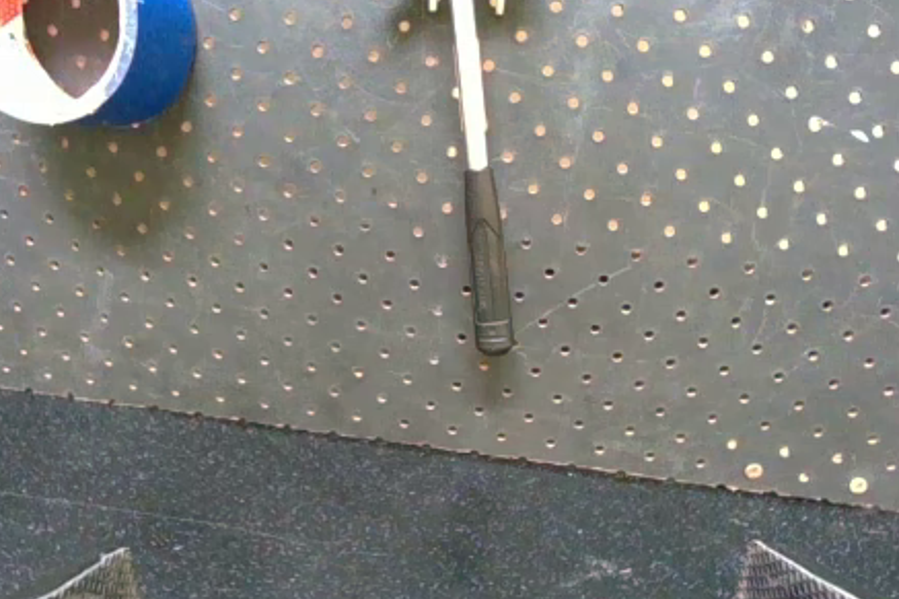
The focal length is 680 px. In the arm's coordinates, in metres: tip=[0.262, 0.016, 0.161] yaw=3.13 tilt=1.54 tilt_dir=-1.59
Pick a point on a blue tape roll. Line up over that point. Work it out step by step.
Blue tape roll: at (62, 44)
Spot straight below the gripper: below the image
Gap right in the image: about -0.186 m
Gap up in the image: about 0.274 m
Image right, in the arm's axes = (cos(yaw), sin(yaw)) = (cos(3.13), sin(3.13)) = (-1.000, 0.012)
Image up, in the arm's axes = (-sin(yaw), cos(yaw)) = (-0.012, -1.000)
Move = gap right * image right + gap up * image up = -0.186 * (-1.000, 0.012) + 0.274 * (-0.012, -1.000) = (0.183, -0.276) m
Target = tip + move = (0.262, 0.016) + (0.183, -0.276) = (0.445, -0.260) m
Length of the move = sqrt(0.183^2 + (-0.276)^2) = 0.331 m
Already lined up (within 0.02 m)? 0.331 >= 0.02, so no
